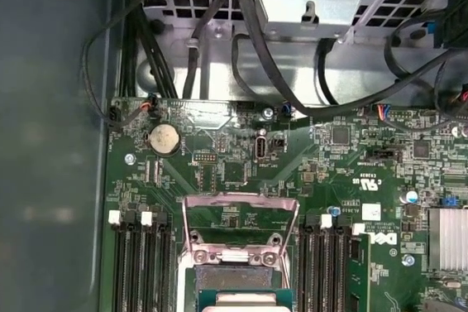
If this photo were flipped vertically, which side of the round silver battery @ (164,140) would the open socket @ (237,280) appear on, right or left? Right.
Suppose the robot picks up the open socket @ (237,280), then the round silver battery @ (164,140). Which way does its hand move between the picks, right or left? Left.
